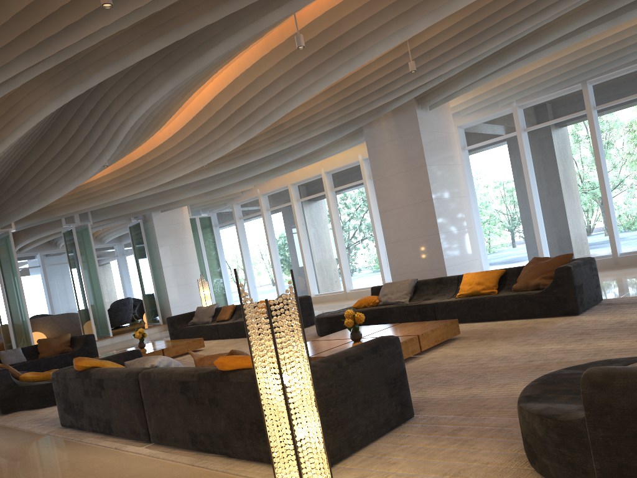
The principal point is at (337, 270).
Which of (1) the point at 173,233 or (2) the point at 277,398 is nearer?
(2) the point at 277,398

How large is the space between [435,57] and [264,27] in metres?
3.35

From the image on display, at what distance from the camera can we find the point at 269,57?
7.36m

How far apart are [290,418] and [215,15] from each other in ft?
13.6

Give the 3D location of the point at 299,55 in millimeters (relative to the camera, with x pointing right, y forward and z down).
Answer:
(-493, 7145, -2794)

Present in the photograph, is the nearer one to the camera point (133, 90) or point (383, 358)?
point (383, 358)

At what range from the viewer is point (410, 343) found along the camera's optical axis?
5522mm

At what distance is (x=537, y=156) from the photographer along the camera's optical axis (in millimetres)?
11213

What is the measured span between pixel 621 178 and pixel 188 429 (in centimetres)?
941

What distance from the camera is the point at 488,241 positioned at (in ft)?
40.0

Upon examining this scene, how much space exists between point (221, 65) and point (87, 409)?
4665 millimetres

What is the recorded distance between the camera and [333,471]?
3025 millimetres

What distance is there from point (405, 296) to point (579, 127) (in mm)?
5348

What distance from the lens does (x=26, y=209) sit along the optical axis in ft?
41.2

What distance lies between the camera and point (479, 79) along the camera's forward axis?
29.7 ft

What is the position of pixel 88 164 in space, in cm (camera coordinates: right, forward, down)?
(-439, 971, -188)

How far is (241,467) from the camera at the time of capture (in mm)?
3358

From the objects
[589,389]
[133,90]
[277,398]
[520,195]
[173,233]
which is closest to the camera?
[589,389]

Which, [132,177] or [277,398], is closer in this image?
[277,398]

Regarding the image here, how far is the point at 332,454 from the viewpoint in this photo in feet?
10.1

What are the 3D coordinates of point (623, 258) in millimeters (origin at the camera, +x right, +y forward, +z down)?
(5283, 10212, -227)

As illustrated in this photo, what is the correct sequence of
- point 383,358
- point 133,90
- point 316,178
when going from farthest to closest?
point 316,178 > point 133,90 > point 383,358

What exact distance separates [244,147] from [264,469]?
29.6ft
